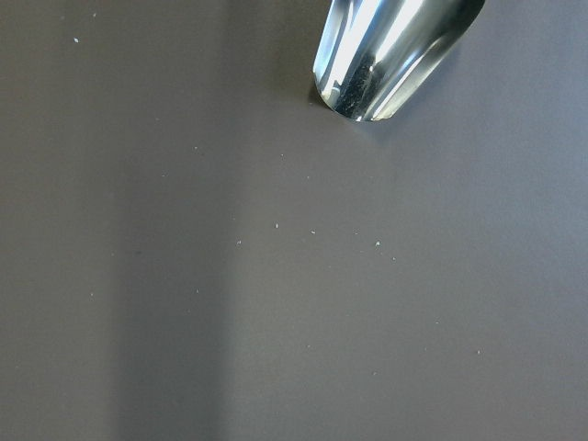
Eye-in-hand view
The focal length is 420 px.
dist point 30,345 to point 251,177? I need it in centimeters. 22.5
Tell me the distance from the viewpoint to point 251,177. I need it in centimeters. 33.3
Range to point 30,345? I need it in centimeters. 34.3
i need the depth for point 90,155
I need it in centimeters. 33.0
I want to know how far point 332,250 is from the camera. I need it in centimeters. 33.9
